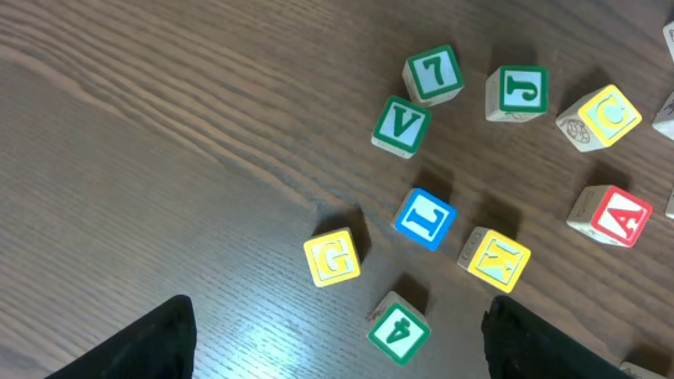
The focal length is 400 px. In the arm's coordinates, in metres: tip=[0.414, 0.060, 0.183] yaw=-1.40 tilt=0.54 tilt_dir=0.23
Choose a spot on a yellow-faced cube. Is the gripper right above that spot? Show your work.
Yellow-faced cube: at (331, 255)
Spot straight below the gripper: (343, 252)
Gap right in the image ~ -0.008 m
Gap up in the image ~ -0.003 m
Image right, in the arm's axes = (cos(yaw), sin(yaw)) = (cos(-1.40), sin(-1.40)) = (0.170, -0.985)
Image up, in the arm's axes = (-sin(yaw), cos(yaw)) = (0.985, 0.170)
Move = gap right * image right + gap up * image up = -0.008 * (0.170, -0.985) + (-0.003) * (0.985, 0.170) = (-0.004, 0.007) m
Target = tip + move = (0.414, 0.060) + (-0.004, 0.007) = (0.410, 0.067) m
Distance to move = sqrt((-0.004)**2 + 0.007**2) = 0.008 m
Lined up (within 0.02 m)? 0.008 < 0.02, so yes
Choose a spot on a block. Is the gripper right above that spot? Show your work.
Block: at (601, 117)
Spot straight below the gripper: (343, 252)
Gap right in the image ~ 0.161 m
Gap up in the image ~ 0.085 m
Image right, in the arm's axes = (cos(yaw), sin(yaw)) = (cos(-1.40), sin(-1.40)) = (0.170, -0.985)
Image up, in the arm's axes = (-sin(yaw), cos(yaw)) = (0.985, 0.170)
Move = gap right * image right + gap up * image up = 0.161 * (0.170, -0.985) + 0.085 * (0.985, 0.170) = (0.111, -0.144) m
Target = tip + move = (0.414, 0.060) + (0.111, -0.144) = (0.525, -0.084) m
Distance to move = sqrt(0.111**2 + (-0.144)**2) = 0.182 m
Lined up (within 0.02 m)? 0.182 >= 0.02, so no
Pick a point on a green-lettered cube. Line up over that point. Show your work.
Green-lettered cube: at (516, 86)
Spot straight below the gripper: (343, 252)
Gap right in the image ~ 0.109 m
Gap up in the image ~ 0.105 m
Image right, in the arm's axes = (cos(yaw), sin(yaw)) = (cos(-1.40), sin(-1.40)) = (0.170, -0.985)
Image up, in the arm's axes = (-sin(yaw), cos(yaw)) = (0.985, 0.170)
Move = gap right * image right + gap up * image up = 0.109 * (0.170, -0.985) + 0.105 * (0.985, 0.170) = (0.122, -0.090) m
Target = tip + move = (0.414, 0.060) + (0.122, -0.090) = (0.536, -0.030) m
Distance to move = sqrt(0.122**2 + (-0.090)**2) = 0.152 m
Already lined up (within 0.02 m)? 0.152 >= 0.02, so no
